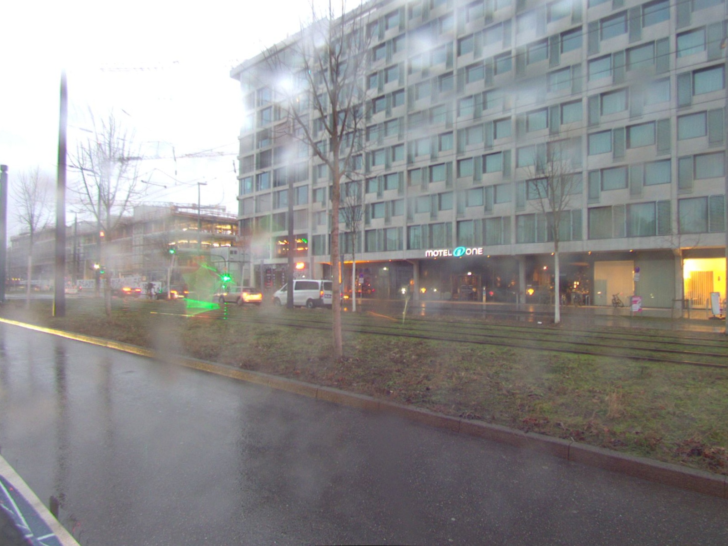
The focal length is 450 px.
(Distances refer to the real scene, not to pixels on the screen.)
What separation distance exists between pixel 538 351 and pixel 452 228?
34.6 meters

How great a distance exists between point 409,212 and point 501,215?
9.92 m

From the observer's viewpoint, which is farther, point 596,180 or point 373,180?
point 596,180

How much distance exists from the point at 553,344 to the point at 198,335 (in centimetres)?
883

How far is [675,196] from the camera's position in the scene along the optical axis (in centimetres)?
3079

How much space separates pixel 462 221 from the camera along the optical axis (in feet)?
137

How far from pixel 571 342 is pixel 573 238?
28369 mm

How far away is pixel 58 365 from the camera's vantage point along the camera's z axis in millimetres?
8180

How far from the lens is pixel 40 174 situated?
21.5 meters

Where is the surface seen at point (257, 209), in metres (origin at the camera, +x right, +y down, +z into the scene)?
(-15.72, -9.09, 67.13)

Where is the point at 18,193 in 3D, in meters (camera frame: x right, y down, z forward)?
(-15.69, -3.52, 20.83)

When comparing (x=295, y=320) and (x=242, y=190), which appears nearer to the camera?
(x=295, y=320)

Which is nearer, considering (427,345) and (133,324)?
(427,345)

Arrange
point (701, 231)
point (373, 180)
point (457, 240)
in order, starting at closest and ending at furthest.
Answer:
point (373, 180)
point (701, 231)
point (457, 240)

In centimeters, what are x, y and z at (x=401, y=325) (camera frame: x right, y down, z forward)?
(121, 164, 1469)

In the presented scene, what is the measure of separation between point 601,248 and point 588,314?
7257 mm

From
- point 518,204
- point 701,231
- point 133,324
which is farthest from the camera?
point 518,204

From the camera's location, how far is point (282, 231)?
62.8m

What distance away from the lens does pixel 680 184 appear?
101ft

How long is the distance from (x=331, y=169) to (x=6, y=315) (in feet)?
62.5

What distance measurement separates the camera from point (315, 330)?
12.8 metres

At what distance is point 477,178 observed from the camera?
41.0m

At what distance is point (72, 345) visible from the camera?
10.6 m
